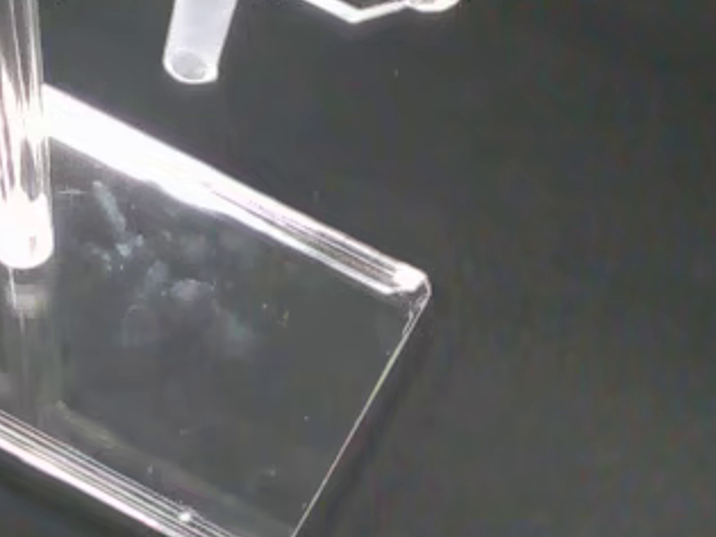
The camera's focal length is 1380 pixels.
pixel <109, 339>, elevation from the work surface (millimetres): 0
